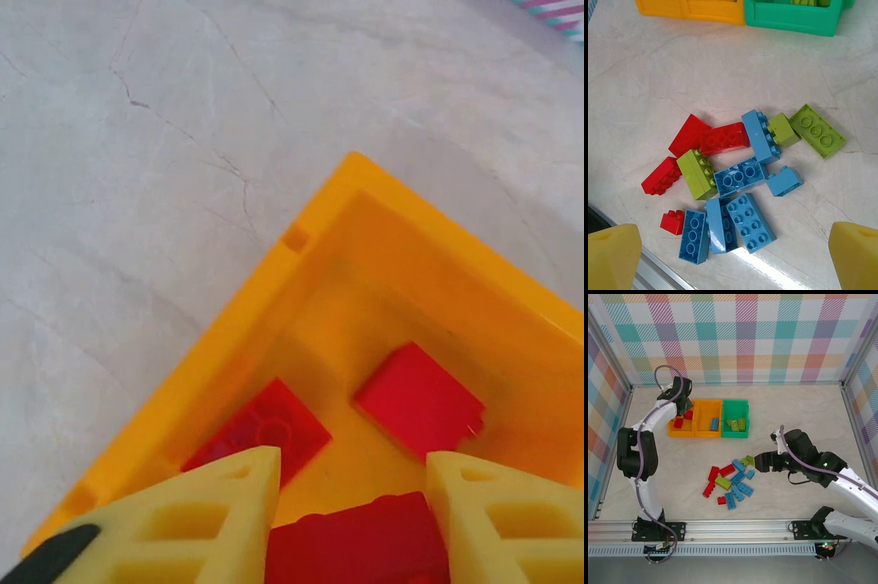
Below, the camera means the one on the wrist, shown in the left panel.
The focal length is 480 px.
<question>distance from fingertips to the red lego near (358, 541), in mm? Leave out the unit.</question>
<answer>14</answer>
